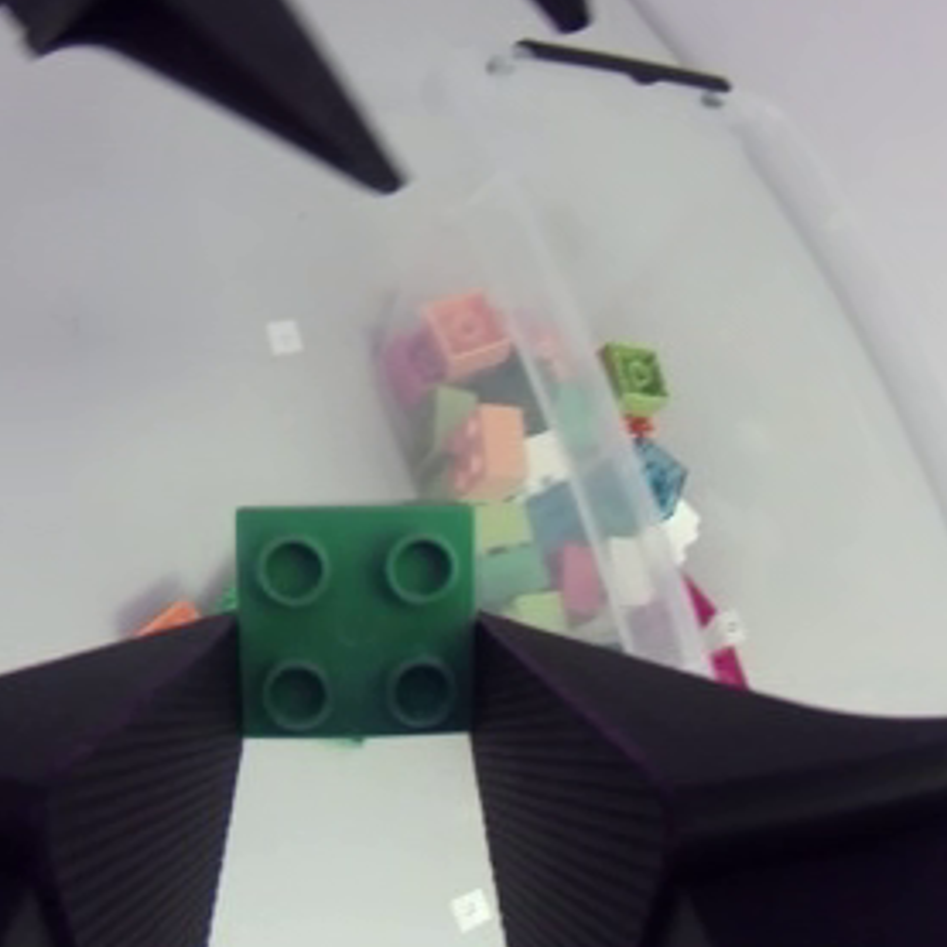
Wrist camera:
hey, quick one: if someone slid the orange square brick seen at column 487, row 449 over to the green brick seen at column 357, row 572, would it be getting closer to the camera or farther from it?
closer

Can you confirm whether the green brick seen at column 357, row 572 is narrower than 7 centimetres?
Yes.

